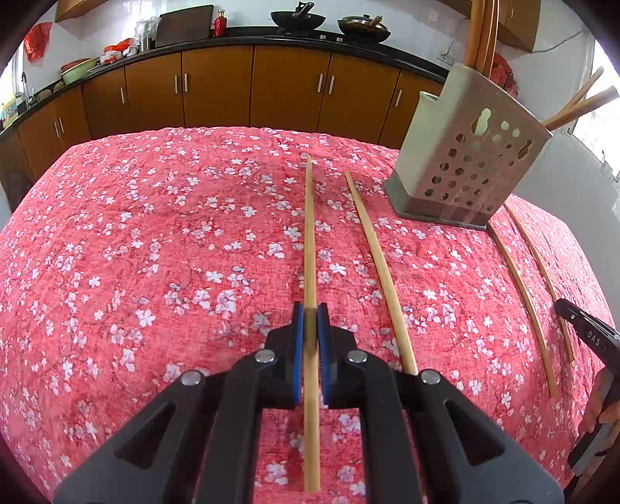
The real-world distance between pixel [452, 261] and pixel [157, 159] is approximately 31.2 centimeters.
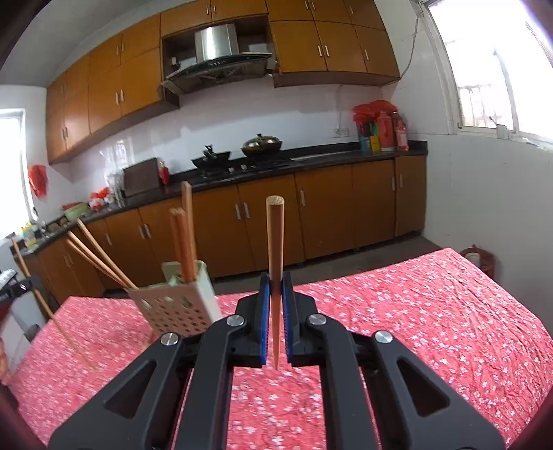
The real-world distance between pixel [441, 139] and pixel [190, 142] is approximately 213.6 centimeters.
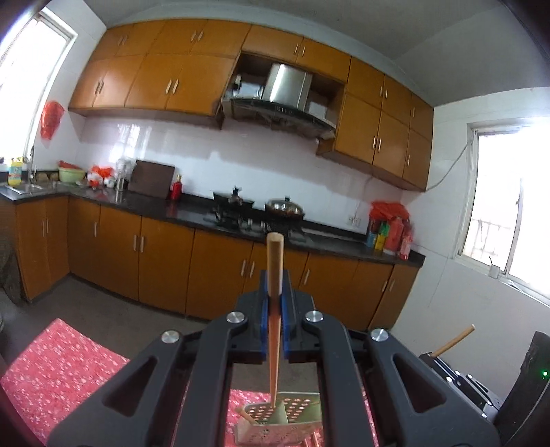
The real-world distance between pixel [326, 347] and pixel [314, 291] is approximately 150.7 centimeters.
